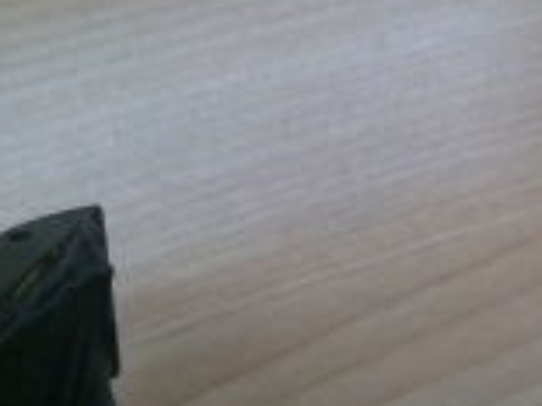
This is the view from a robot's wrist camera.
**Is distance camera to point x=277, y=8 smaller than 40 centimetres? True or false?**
true

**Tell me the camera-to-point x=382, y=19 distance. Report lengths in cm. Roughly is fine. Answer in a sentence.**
Its depth is about 14 centimetres.

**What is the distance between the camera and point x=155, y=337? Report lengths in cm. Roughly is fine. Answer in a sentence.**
It's about 14 centimetres away.

